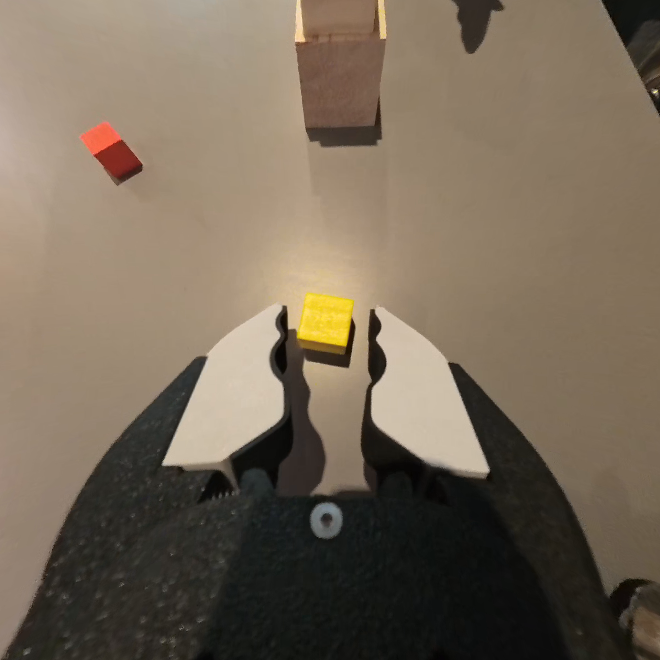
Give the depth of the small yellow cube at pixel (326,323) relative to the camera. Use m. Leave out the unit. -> 0.137
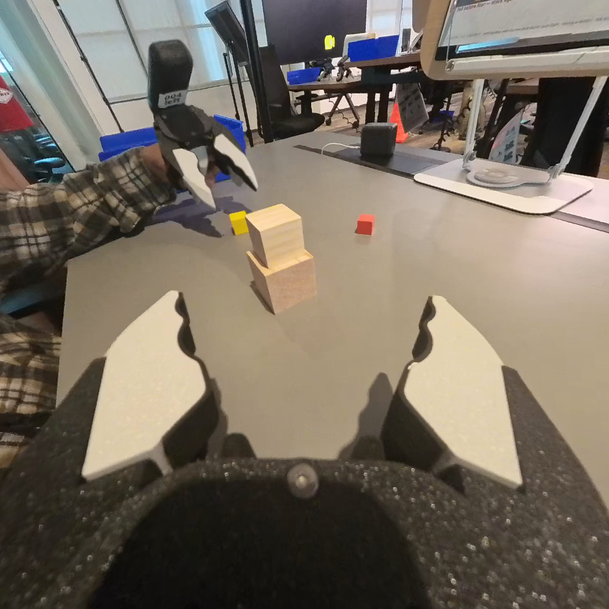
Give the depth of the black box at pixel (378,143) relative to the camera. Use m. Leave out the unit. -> 0.589
